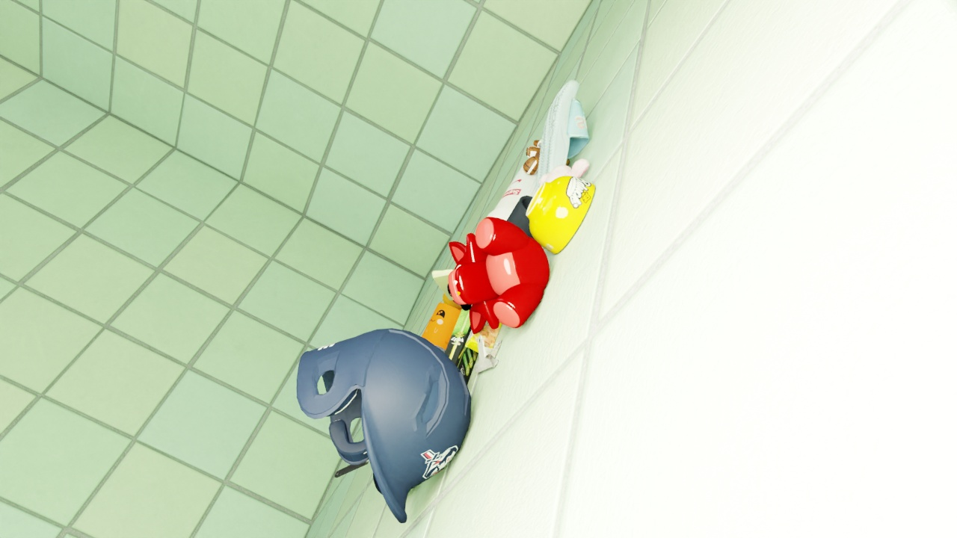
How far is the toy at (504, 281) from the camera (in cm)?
100.4
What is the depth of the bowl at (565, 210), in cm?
101.0
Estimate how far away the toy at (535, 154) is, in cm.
133.1
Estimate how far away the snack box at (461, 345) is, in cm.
116.7
